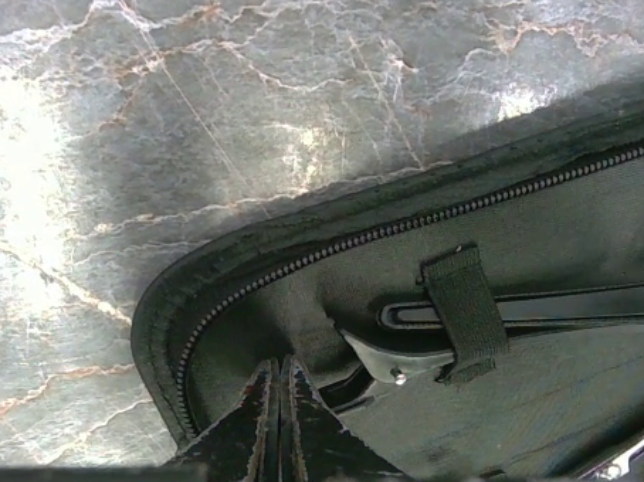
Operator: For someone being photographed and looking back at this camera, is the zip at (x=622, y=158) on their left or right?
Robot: Left.
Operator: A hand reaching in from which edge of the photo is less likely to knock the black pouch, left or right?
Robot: Left.
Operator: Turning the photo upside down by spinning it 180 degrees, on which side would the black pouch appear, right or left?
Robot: Left.
